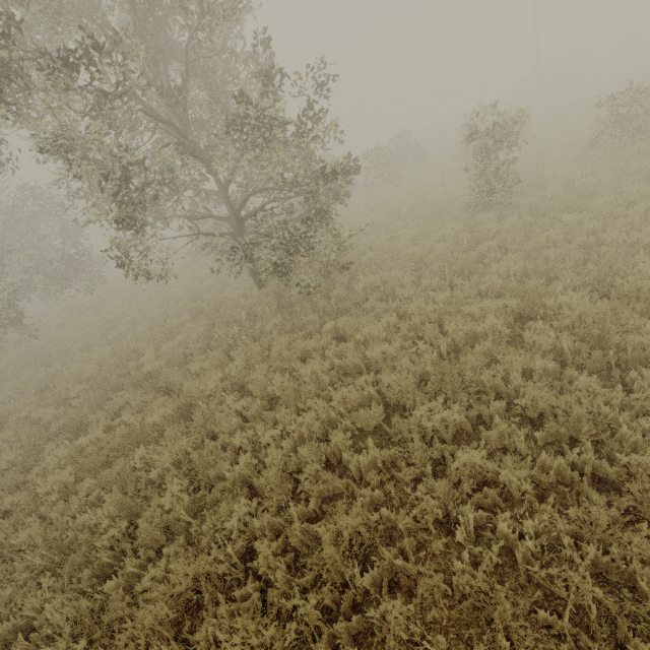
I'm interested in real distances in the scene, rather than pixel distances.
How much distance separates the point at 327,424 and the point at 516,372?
309 cm

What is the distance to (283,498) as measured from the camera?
14.7 feet

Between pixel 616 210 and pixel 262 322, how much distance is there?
9781 mm

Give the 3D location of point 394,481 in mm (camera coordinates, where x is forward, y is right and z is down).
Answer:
(4355, 932, 2103)

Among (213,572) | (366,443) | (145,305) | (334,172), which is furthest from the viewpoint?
(145,305)

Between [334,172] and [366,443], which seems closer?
[366,443]

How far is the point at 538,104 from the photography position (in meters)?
32.3

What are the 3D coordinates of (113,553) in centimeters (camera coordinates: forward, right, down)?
(462, -301, 324)

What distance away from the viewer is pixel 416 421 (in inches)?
183

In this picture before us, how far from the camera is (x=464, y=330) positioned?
5.99 metres

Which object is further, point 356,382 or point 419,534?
point 356,382

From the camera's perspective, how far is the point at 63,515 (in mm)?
5703

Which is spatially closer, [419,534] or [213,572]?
[419,534]

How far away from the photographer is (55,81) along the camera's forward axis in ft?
17.6

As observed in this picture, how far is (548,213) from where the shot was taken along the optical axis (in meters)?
9.09

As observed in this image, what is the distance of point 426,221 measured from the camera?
40.1ft

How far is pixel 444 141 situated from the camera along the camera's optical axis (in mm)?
31750

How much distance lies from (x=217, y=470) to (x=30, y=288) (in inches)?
797

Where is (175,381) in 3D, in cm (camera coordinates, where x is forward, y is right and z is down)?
(815, -376, 141)

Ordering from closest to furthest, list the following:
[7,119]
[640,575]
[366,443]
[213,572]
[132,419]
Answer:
[640,575] < [213,572] < [366,443] < [7,119] < [132,419]

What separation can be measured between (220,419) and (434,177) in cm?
1741
